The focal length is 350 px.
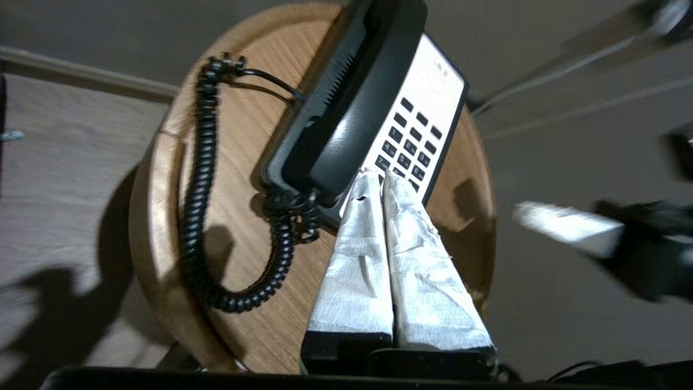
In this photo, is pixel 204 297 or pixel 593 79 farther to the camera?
pixel 593 79

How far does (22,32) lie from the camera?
0.540m

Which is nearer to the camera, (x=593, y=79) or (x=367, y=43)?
(x=367, y=43)

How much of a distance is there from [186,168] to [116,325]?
63.5 cm

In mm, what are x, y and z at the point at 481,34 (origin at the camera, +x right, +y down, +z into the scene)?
(206, -255, 540)

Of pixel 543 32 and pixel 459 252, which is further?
pixel 543 32

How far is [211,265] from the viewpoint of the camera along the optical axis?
0.262 metres

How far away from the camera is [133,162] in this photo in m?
0.745

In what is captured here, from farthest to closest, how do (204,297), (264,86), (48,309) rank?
(48,309)
(264,86)
(204,297)

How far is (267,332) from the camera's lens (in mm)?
281

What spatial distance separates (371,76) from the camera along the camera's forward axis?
0.276 metres

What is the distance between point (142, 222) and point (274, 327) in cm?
12.9

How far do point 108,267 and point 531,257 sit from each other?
40.56 inches

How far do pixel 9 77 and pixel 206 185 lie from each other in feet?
2.203

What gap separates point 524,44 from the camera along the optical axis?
0.571 m

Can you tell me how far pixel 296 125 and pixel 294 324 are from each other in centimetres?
16.5

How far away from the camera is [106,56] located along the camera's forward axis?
2.022 ft

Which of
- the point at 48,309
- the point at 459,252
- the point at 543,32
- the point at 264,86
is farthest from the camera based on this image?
the point at 48,309

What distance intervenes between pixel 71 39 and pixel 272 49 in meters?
0.477

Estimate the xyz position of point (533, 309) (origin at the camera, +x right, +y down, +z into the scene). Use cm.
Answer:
(50.8, 30.0, 95.8)

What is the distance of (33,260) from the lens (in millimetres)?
635

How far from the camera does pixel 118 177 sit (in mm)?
724

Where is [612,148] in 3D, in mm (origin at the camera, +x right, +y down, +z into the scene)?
(631, -124, 832)
